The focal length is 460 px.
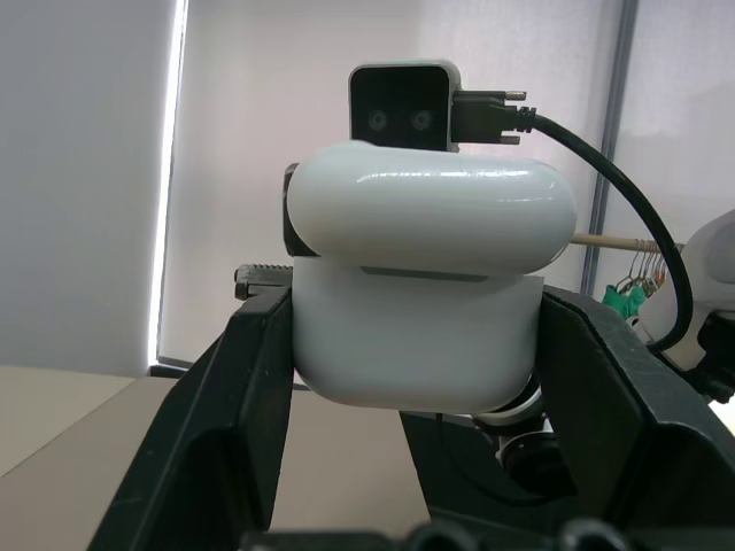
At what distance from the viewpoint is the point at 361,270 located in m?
0.089

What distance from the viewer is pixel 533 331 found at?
0.092 metres

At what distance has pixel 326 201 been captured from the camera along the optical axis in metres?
0.074

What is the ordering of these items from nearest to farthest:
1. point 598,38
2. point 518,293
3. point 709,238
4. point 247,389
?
point 247,389 → point 518,293 → point 709,238 → point 598,38

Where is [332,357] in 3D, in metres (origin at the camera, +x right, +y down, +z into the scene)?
(-0.007, 0.016, 0.091)

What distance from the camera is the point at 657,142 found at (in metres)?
0.918

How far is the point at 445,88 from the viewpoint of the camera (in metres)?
0.171

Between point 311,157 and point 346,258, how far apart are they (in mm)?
18

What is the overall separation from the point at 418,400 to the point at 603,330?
38 millimetres

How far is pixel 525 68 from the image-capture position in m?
0.940

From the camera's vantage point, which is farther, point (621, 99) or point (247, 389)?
point (621, 99)

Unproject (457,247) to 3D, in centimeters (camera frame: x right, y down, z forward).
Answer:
(1.5, -0.5, 7.5)

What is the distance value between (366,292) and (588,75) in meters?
1.045

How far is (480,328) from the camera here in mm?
89

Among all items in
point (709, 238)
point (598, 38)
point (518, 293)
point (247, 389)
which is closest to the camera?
point (247, 389)

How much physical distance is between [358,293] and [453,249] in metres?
0.022

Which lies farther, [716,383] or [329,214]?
[716,383]

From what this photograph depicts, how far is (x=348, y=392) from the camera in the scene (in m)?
0.093

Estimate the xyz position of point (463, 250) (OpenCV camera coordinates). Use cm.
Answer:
(1.6, -0.4, 7.6)

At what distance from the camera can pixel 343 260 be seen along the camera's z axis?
8.2 cm

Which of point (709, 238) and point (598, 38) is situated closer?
point (709, 238)

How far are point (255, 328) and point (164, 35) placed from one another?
1179mm

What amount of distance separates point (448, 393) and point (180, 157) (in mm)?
1106
